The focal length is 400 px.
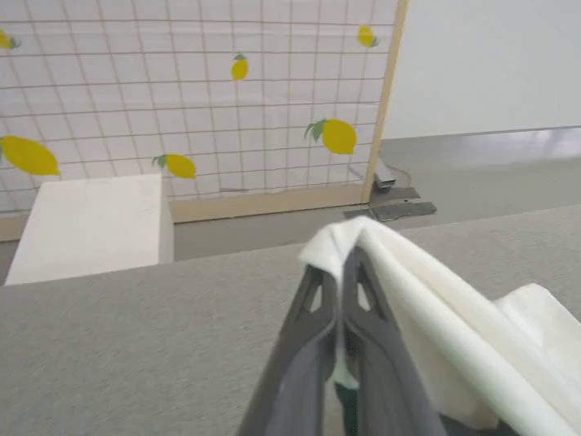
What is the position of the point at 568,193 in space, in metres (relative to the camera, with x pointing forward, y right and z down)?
(1.135, 0.830, -0.077)

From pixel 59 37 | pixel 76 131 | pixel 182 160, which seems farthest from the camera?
pixel 182 160

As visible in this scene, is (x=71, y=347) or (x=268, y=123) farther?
(x=268, y=123)

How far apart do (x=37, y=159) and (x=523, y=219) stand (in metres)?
0.831

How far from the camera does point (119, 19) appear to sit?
66.4 centimetres

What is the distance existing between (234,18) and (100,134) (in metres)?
0.328

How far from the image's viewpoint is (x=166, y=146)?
0.823 metres

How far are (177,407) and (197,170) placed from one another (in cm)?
65.5

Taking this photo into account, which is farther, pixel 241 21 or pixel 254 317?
pixel 241 21

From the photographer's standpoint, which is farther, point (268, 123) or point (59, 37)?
point (268, 123)

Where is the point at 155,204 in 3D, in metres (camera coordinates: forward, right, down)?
(0.791, -0.258, -0.026)

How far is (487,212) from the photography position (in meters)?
1.047

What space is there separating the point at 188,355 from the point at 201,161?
609mm

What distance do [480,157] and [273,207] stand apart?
28.66 inches

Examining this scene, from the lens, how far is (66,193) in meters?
0.809

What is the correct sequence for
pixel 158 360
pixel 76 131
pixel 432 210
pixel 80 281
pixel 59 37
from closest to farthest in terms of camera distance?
1. pixel 158 360
2. pixel 80 281
3. pixel 59 37
4. pixel 76 131
5. pixel 432 210

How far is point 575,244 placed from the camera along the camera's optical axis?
42.4 centimetres

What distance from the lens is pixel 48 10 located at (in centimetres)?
63.5

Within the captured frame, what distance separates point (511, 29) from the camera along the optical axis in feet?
3.302

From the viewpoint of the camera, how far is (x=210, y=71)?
74.6 cm

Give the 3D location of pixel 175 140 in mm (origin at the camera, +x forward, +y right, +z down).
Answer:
(820, -227, -154)

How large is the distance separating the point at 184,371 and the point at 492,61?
3.670 ft

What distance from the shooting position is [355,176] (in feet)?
3.192
